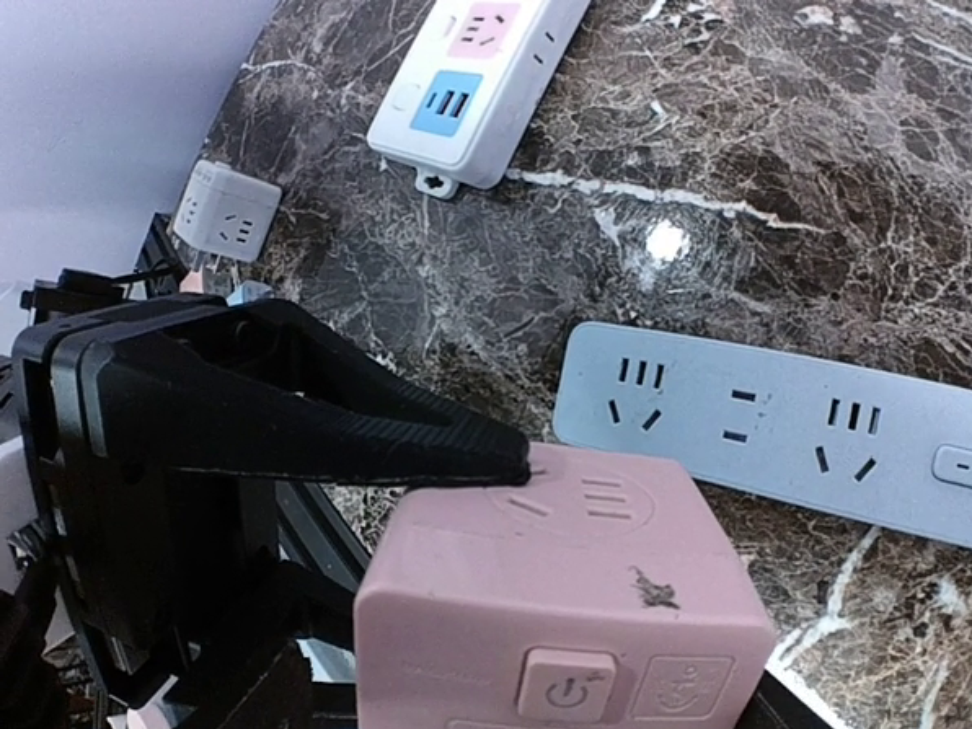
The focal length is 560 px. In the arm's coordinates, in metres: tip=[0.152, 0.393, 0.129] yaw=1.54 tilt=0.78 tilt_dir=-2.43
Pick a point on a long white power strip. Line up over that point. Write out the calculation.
Long white power strip: at (922, 457)
Going straight down, the gripper lands at: (508, 676)
Gap right in the image ~ 0.080 m
Gap up in the image ~ 0.036 m
Image right, in the arm's axes = (cos(yaw), sin(yaw)) = (cos(1.54), sin(1.54)) = (0.031, 1.000)
Image up, in the arm's axes = (-sin(yaw), cos(yaw)) = (-1.000, 0.031)
Move = gap right * image right + gap up * image up = 0.080 * (0.031, 1.000) + 0.036 * (-1.000, 0.031) = (-0.034, 0.081) m
Goal = tip + move = (0.152, 0.393) + (-0.034, 0.081) = (0.118, 0.474) m
Length of the move = sqrt((-0.034)**2 + 0.081**2) = 0.088 m
Lined up already (within 0.02 m)? 0.088 >= 0.02, so no
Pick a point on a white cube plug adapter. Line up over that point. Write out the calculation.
White cube plug adapter: at (225, 212)
Going straight down, the gripper lands at: (508, 676)
Gap right in the image ~ -0.278 m
Gap up in the image ~ 0.196 m
Image right, in the arm's axes = (cos(yaw), sin(yaw)) = (cos(1.54), sin(1.54)) = (0.031, 1.000)
Image up, in the arm's axes = (-sin(yaw), cos(yaw)) = (-1.000, 0.031)
Move = gap right * image right + gap up * image up = -0.278 * (0.031, 1.000) + 0.196 * (-1.000, 0.031) = (-0.205, -0.272) m
Goal = tip + move = (0.152, 0.393) + (-0.205, -0.272) = (-0.053, 0.121) m
Length of the move = sqrt((-0.205)**2 + (-0.272)**2) = 0.341 m
Lined up already (within 0.02 m)? 0.341 >= 0.02, so no
